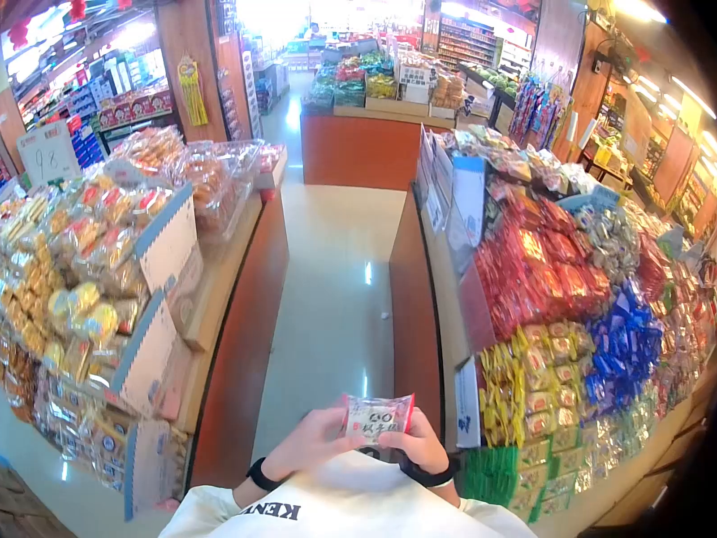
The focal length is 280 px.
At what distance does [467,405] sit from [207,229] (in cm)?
83.6

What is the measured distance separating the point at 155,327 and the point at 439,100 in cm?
240.8

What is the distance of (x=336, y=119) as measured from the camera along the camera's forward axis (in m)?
2.064

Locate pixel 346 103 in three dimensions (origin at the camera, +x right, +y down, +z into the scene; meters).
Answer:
(-0.057, -1.293, 1.885)

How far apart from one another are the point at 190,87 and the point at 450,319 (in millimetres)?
2619

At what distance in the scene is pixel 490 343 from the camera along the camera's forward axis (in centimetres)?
59.1

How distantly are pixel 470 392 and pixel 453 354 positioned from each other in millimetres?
179

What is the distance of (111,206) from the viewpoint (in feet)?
1.283

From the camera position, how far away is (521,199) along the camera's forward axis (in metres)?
0.554

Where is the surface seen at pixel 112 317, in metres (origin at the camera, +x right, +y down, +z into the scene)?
(-0.455, 0.096, 0.355)

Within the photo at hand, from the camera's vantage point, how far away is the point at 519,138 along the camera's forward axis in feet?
9.492

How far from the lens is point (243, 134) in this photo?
2432mm

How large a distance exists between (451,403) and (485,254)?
437 millimetres

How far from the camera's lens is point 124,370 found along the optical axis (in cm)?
33.0

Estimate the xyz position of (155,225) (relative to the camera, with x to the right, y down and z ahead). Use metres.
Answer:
(-0.380, -0.082, 0.411)

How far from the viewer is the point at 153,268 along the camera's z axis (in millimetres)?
435

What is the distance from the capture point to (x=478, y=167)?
65.9cm

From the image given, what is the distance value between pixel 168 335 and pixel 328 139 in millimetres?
2068
